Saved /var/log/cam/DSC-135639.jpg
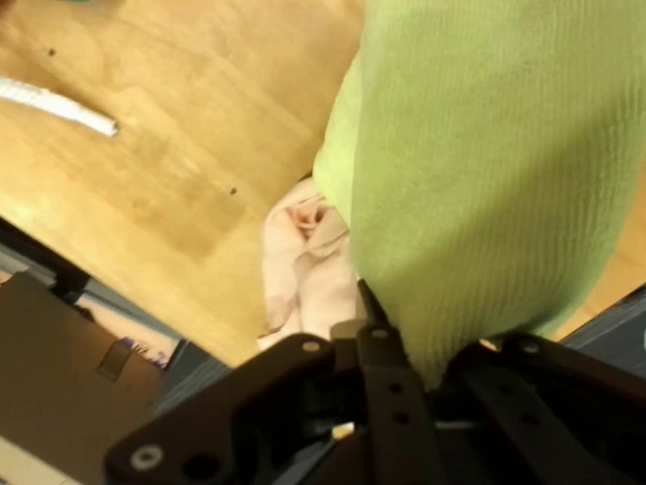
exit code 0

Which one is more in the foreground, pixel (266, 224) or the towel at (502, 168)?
towel at (502, 168)
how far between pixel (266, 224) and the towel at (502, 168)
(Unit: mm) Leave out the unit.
276
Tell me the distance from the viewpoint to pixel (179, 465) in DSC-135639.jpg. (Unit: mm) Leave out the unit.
83
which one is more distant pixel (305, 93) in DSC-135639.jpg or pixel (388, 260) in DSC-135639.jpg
pixel (305, 93) in DSC-135639.jpg
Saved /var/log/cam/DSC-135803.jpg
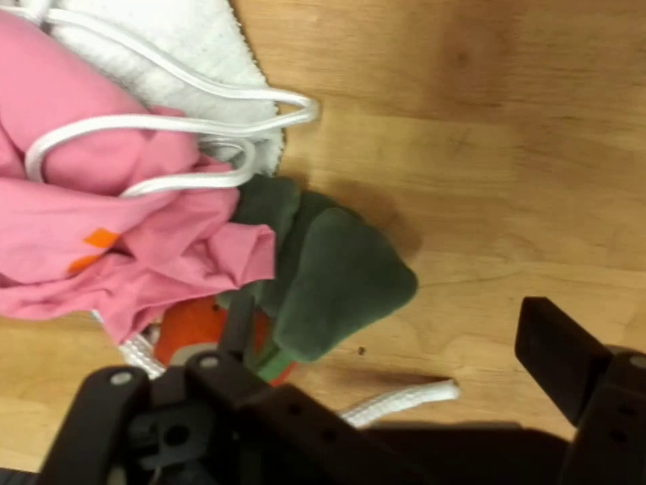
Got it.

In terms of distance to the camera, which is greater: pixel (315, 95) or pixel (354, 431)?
pixel (315, 95)
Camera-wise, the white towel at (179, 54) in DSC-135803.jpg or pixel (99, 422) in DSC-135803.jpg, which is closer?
pixel (99, 422) in DSC-135803.jpg
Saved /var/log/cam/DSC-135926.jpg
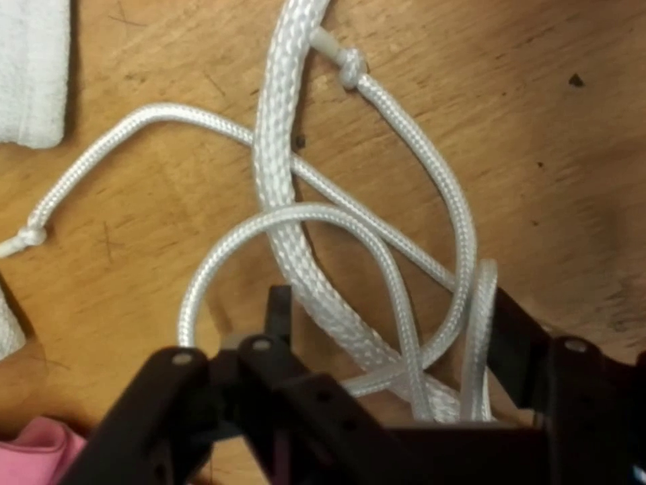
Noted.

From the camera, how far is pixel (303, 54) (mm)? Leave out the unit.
170
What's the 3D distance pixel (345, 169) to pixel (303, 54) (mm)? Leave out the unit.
42
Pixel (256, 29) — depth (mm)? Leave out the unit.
176
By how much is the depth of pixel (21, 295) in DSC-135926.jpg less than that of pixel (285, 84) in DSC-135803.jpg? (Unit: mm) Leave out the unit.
65
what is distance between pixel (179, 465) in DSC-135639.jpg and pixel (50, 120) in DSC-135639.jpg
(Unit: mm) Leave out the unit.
366
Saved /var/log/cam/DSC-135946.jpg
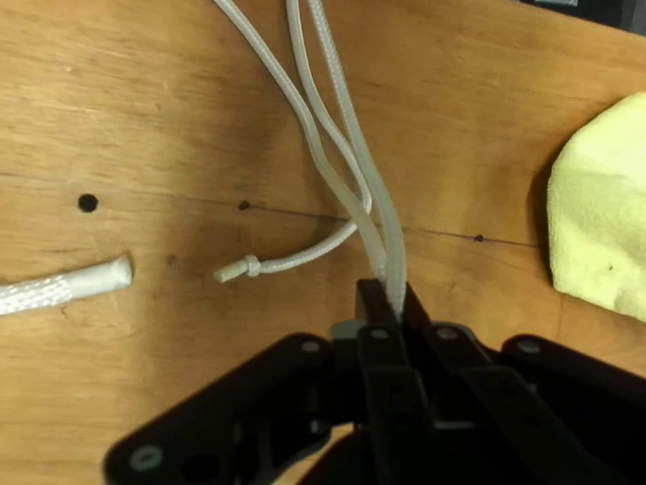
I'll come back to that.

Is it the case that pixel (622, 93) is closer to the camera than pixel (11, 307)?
No
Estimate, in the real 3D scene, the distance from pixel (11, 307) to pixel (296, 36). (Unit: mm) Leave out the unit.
193
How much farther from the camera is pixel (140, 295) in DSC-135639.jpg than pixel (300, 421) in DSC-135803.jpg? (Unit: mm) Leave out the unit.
356
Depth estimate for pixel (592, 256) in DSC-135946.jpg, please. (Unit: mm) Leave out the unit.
286
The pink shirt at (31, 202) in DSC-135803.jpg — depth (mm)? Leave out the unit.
241
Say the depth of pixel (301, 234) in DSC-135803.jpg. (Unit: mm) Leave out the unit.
258
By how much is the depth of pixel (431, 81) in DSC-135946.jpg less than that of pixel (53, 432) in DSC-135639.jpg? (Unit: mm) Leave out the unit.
430
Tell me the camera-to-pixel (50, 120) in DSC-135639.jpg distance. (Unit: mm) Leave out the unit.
369
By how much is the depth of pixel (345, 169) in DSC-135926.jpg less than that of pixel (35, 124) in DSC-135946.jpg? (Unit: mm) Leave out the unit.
47
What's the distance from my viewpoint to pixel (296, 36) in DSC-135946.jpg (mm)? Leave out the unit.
256
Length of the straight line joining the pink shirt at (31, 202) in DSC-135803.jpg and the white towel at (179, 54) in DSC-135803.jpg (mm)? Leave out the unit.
107
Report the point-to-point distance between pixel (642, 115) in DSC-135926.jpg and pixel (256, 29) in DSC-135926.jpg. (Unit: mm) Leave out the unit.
131
